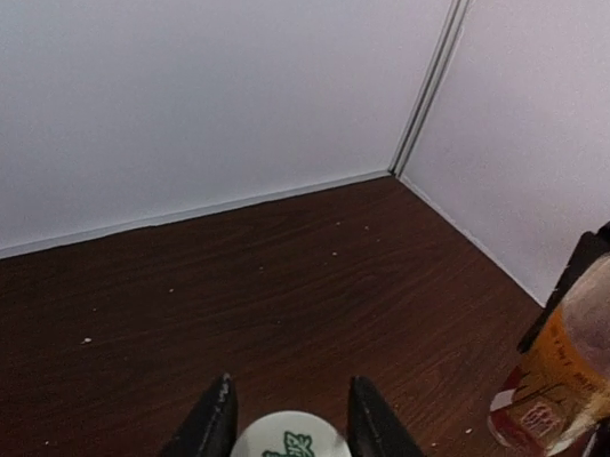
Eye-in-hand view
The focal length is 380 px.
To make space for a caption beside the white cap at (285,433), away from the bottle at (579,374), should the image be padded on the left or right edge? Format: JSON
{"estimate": "left"}

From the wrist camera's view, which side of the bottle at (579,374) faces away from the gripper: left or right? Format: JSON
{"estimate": "right"}

